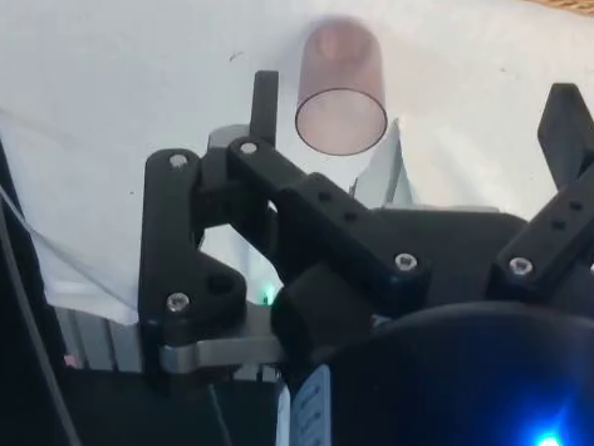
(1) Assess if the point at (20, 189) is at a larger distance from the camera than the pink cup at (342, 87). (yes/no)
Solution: Yes.
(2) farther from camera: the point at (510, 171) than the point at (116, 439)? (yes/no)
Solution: No.
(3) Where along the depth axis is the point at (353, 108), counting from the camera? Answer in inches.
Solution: Approximately 23.4 inches.
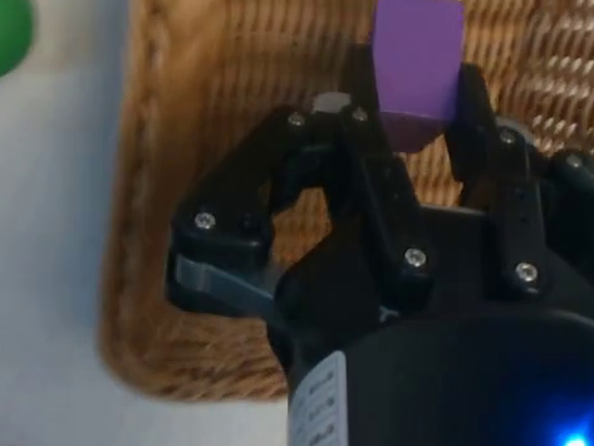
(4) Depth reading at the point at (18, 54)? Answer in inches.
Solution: About 10.2 inches from the camera.
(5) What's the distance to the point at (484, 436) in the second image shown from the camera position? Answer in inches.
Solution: Approximately 4.1 inches.
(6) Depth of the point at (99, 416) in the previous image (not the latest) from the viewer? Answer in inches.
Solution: The point at (99, 416) in the previous image (not the latest) sits about 41.7 inches away.
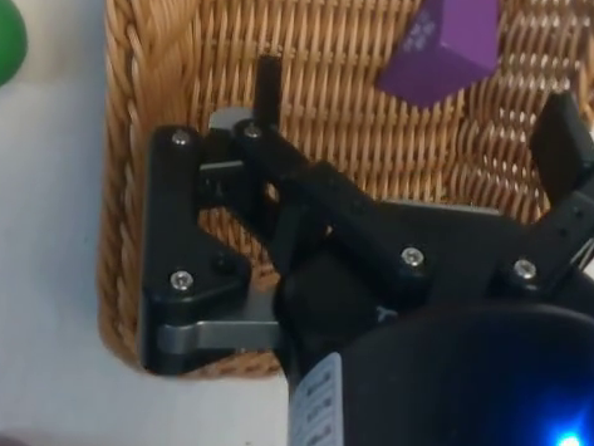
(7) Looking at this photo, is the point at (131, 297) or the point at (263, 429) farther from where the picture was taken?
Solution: That's the point at (263, 429).
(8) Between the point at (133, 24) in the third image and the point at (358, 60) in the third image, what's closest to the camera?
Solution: The point at (133, 24) in the third image.
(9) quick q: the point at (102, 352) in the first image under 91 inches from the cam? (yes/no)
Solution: Yes.
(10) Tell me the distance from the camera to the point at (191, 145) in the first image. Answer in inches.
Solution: About 28.5 inches.
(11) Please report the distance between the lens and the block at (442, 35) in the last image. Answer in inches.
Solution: That's 12.0 inches.
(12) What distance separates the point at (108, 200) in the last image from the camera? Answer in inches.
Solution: The camera is 11.3 inches from the point at (108, 200) in the last image.
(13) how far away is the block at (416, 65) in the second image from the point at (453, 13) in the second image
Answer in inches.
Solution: The distance is about 0.9 inches.
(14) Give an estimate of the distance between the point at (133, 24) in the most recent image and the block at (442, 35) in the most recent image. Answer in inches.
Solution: My estimate is 4.8 inches.
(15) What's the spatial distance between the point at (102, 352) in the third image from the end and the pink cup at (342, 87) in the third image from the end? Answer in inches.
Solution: Around 24.5 inches, point to point.
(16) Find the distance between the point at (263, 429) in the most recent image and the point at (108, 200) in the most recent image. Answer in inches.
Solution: About 8.3 inches.
